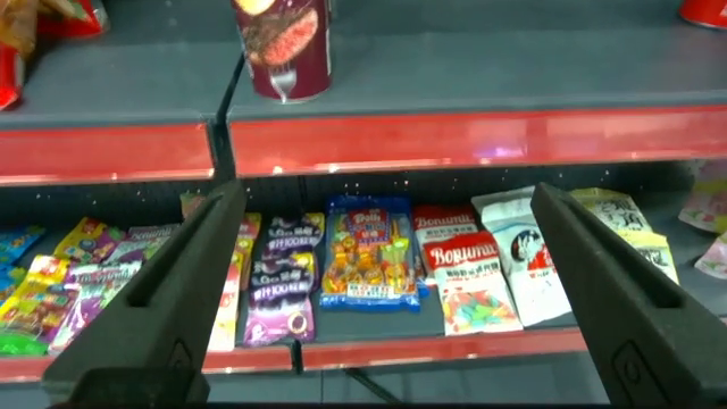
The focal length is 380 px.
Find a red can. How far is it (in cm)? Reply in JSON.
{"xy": [708, 17], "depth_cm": 37.1}
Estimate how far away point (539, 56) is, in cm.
33.2
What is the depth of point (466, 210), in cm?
72.0
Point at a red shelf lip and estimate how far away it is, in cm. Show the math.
Position in the image: (392, 142)
Edges: (478, 113), (480, 164)
Size in pixels = sqrt((480 - 478)^2 + (164 - 113)^2) = 51 px
Real size ≈ 3.8 cm
Distance = focal length * real size / size in pixels = 380 * 3.8 / 51 = 28.3 cm
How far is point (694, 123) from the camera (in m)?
0.283
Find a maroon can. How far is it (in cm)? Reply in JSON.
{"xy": [284, 24], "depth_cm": 24.3}
